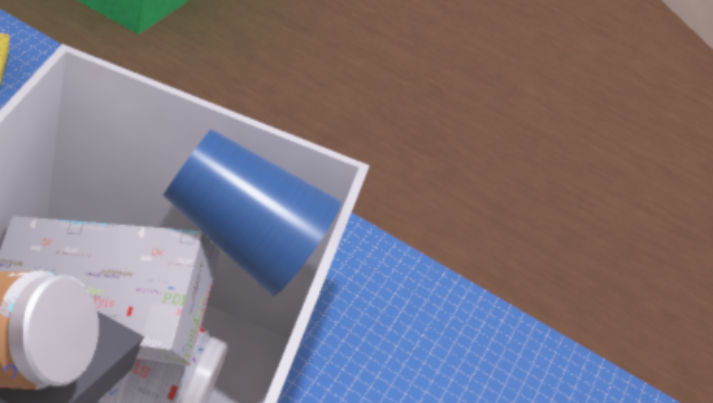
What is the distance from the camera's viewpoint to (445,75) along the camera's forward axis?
2.87 meters

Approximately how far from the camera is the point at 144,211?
84.1 cm

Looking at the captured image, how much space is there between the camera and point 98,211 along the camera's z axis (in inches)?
33.70

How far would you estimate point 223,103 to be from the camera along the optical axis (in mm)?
2491

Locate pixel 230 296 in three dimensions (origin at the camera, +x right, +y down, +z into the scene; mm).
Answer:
(-114, 86, 882)

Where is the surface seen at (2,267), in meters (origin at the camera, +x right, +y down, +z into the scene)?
(-0.273, 0.051, 0.739)

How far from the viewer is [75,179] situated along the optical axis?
0.84 meters

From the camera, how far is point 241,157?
0.69 meters

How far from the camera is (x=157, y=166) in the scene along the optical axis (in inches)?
31.69

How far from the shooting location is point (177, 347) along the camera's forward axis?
683mm

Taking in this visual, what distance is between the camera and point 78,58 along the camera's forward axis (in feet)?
2.47

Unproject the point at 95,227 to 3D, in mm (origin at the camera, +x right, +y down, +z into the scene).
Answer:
(-198, 20, 734)
